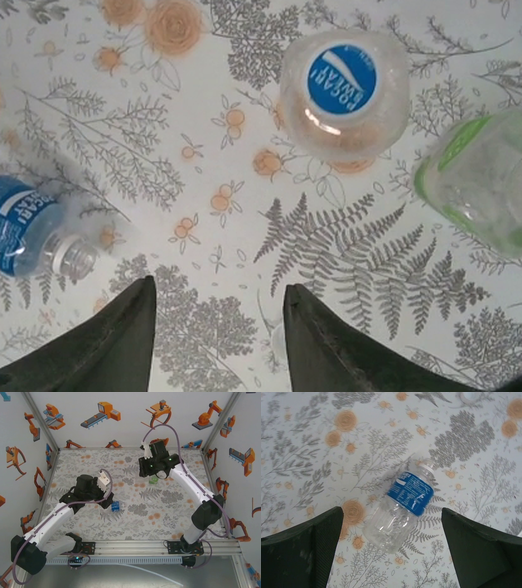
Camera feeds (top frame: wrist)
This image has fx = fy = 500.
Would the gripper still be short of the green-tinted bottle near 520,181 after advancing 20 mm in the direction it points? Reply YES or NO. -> YES
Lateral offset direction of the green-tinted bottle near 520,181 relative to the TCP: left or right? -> Looks like right.
